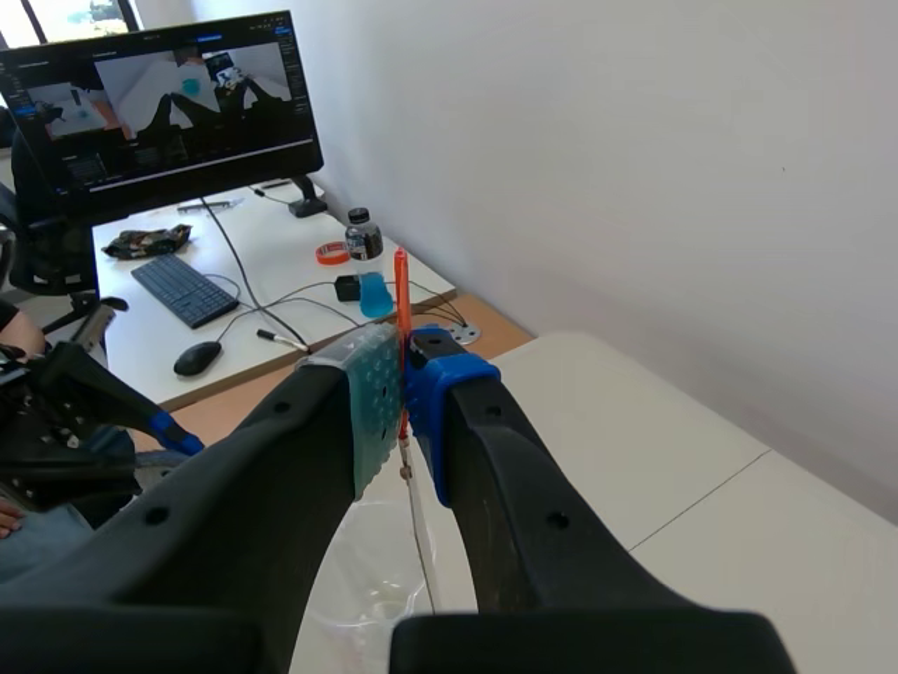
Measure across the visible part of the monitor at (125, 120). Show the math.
True size ~ 60.9 cm
Opposite edges: (27, 142), (305, 82)
Apparent size = sqrt((305 - 27)**2 + (142 - 82)**2) = 284 px
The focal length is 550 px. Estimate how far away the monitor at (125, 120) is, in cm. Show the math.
Depth = focal length * true size / apparent size = 550 * 60.9 / 284 = 117.9 cm
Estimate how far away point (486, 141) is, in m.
0.96
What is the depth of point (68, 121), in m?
1.16
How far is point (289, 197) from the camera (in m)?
1.78
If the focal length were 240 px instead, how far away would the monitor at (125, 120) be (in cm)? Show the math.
Depth = focal length * true size / apparent size = 240 * 60.9 / 284 = 51.5 cm
